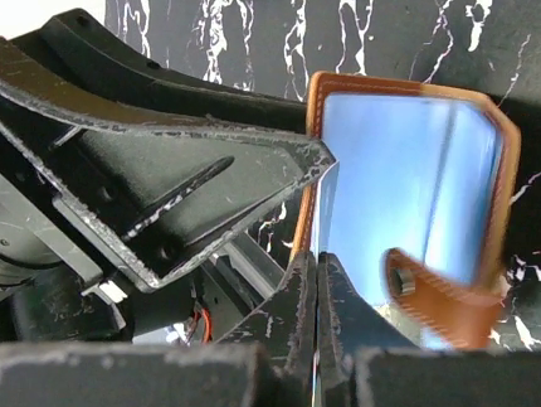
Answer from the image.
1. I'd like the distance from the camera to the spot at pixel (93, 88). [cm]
Approximately 20.5 centimetres
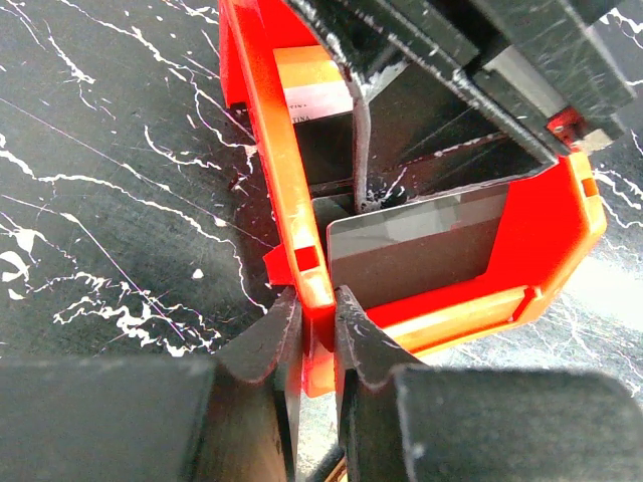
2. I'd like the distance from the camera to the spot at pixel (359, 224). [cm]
Approximately 16.9 centimetres
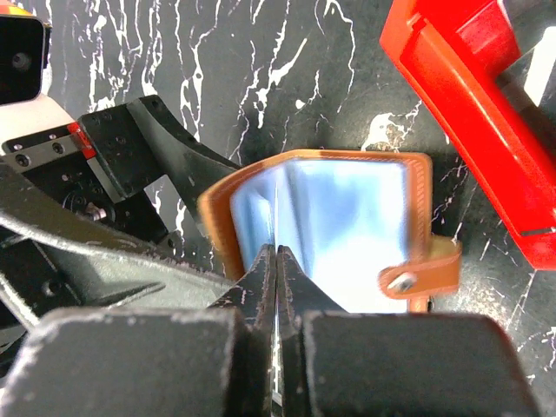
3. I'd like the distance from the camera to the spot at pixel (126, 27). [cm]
Approximately 30.8 centimetres
